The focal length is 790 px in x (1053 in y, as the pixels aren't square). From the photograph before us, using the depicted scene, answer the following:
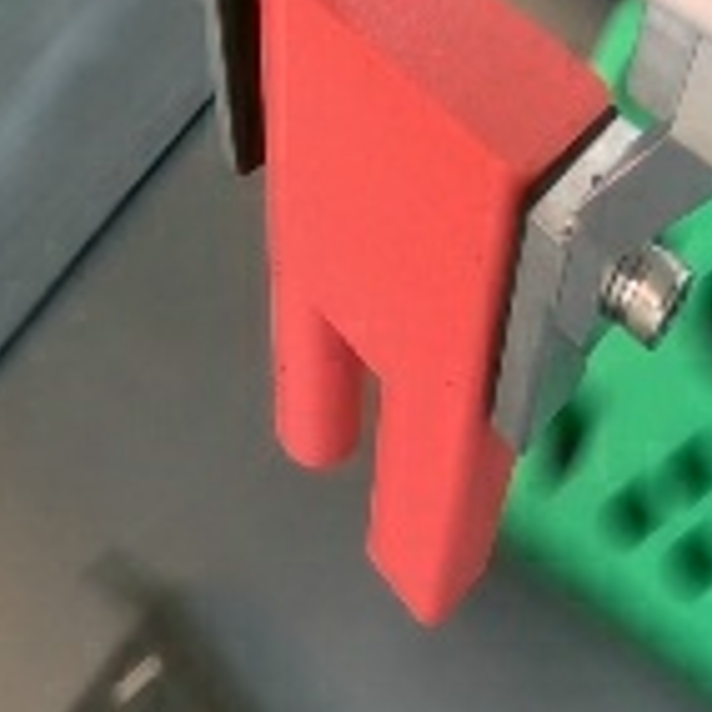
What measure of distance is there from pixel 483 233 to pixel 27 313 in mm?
445

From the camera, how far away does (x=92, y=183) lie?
50.4cm

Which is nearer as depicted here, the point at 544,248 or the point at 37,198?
the point at 544,248

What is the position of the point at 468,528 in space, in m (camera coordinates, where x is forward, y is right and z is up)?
(0.160, 0.023, -0.027)

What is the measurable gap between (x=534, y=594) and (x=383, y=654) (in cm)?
8.1

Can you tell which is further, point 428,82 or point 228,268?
point 228,268

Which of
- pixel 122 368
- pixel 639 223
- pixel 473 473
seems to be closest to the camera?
pixel 639 223

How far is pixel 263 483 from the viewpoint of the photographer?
0.444 meters

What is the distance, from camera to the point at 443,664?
1.306 ft

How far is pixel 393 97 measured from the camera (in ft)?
0.400

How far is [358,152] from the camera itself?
5.21 inches

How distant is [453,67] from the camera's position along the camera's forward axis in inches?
4.72

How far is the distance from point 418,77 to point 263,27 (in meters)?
0.037

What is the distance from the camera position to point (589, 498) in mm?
362

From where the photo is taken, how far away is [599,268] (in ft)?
0.353

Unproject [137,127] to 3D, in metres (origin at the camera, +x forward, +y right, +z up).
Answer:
(0.511, -0.141, 0.111)

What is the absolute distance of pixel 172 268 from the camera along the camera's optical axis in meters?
0.497

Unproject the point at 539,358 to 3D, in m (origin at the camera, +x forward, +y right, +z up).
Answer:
(0.120, 0.028, 0.000)

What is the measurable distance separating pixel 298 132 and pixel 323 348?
4.0cm

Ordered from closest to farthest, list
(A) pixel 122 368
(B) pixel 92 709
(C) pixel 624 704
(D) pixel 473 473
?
(D) pixel 473 473 < (C) pixel 624 704 < (B) pixel 92 709 < (A) pixel 122 368

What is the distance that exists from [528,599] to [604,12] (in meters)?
0.282

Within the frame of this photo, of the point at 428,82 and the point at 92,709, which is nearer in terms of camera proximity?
the point at 428,82

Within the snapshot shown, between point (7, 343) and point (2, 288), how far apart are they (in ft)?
0.088
